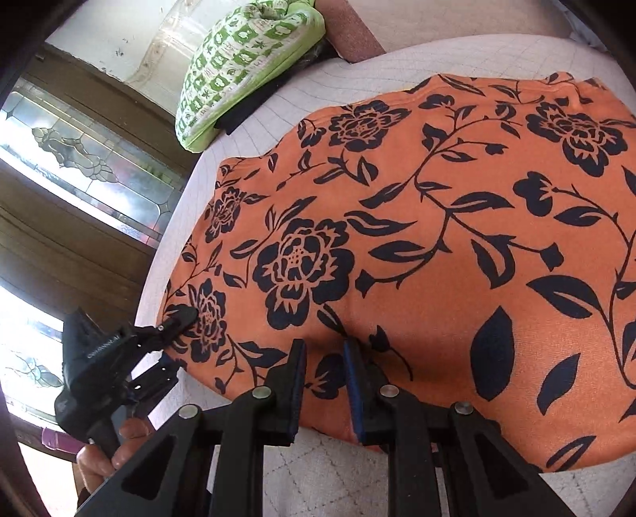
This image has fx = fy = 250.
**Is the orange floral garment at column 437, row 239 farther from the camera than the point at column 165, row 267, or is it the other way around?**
point at column 165, row 267

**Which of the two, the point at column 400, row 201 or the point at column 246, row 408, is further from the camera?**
point at column 400, row 201

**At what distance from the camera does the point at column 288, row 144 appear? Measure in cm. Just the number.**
23.0

